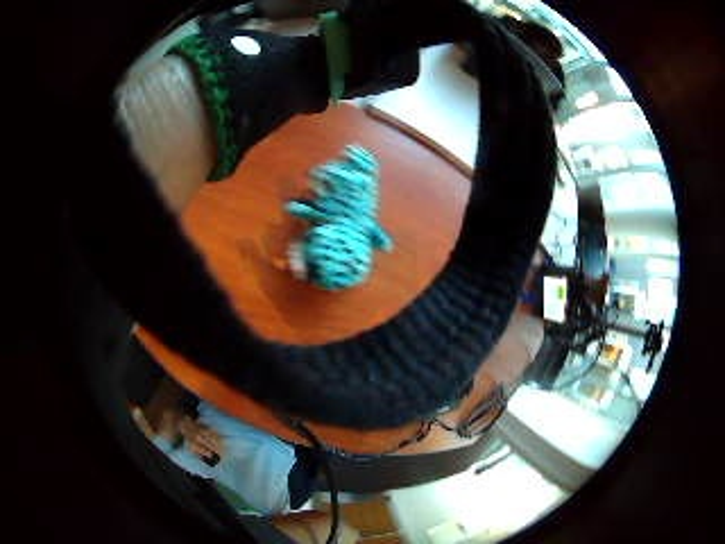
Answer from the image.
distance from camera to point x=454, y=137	8.8 inches.
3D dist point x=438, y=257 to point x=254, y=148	12.0 inches.
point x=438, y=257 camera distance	9.6 inches.
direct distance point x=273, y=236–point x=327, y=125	6.7 inches.
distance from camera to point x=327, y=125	7.6 inches.
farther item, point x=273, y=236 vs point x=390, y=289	Point x=390, y=289.
